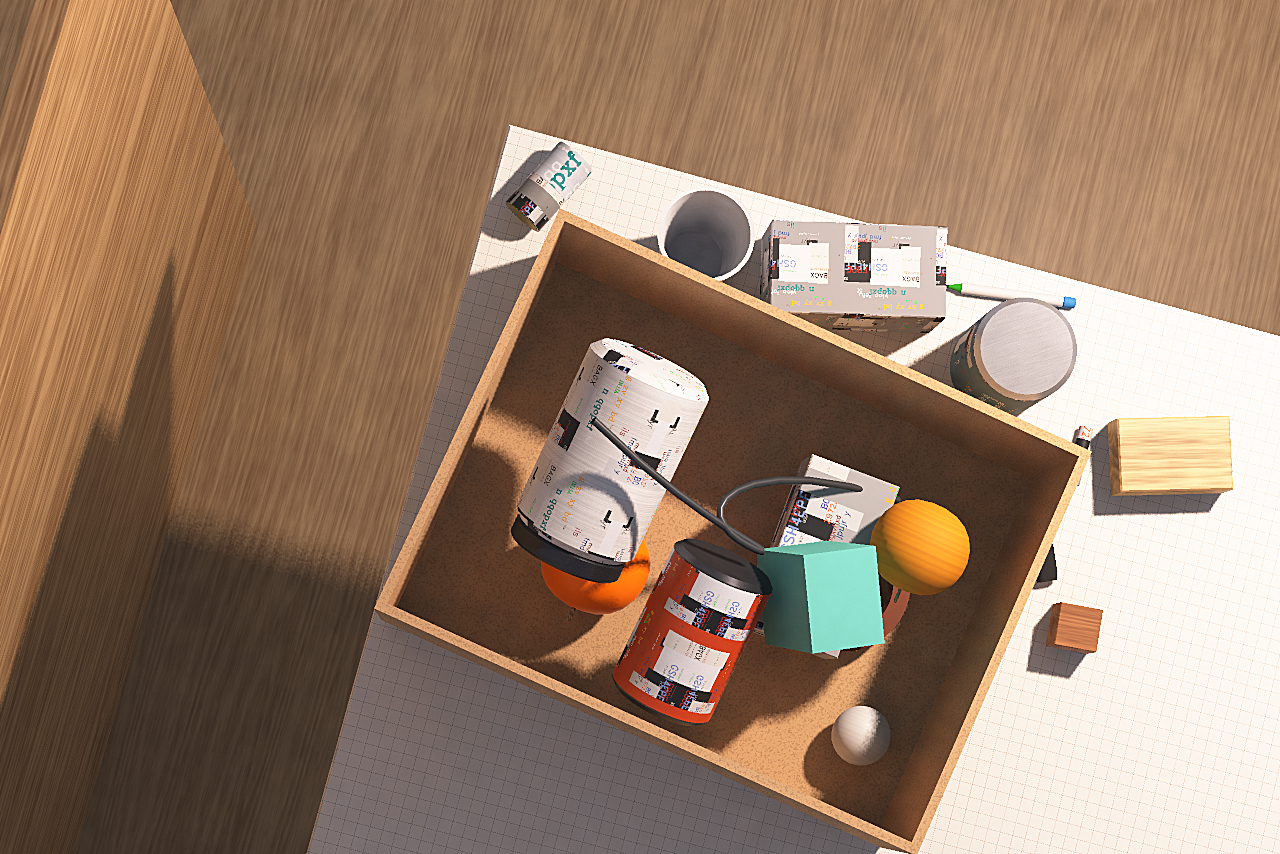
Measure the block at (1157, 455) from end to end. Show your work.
Actual size ≈ 9.0 cm
Edges: (1109, 457), (1231, 454)
Apparent size = √((1231 - 1109)² + (457 - 454)²) = 122 px
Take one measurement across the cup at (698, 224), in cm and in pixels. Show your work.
Actual size ≈ 6.9 cm
Edges: (664, 209), (752, 249)
Apparent size = √((752 - 664)² + (249 - 209)²) = 97 px
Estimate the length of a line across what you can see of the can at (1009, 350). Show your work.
Actual size ≈ 7.3 cm
Edges: (981, 317), (1047, 396)
Apparent size = √((1047 - 981)² + (396 - 317)²) = 103 px
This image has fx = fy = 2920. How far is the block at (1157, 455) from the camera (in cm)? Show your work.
Depth = focal length × actual size / apparent size = 2920 × 9.0 / 122 = 215.4 cm
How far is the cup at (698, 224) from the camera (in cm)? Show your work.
Depth = focal length × actual size / apparent size = 2920 × 6.9 / 97 = 207.7 cm
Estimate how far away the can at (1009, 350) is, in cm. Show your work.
Depth = focal length × actual size / apparent size = 2920 × 7.3 / 103 = 207.0 cm
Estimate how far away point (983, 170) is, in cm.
305.6
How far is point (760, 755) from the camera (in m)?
2.124
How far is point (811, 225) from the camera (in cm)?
209.5
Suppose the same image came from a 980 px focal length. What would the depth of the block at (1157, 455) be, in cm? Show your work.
Depth = focal length × actual size / apparent size = 980 × 9.0 / 122 = 72.3 cm
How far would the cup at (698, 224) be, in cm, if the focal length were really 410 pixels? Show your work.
Depth = focal length × actual size / apparent size = 410 × 6.9 / 97 = 29.2 cm
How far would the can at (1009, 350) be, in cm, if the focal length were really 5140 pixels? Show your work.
Depth = focal length × actual size / apparent size = 5140 × 7.3 / 103 = 364.3 cm
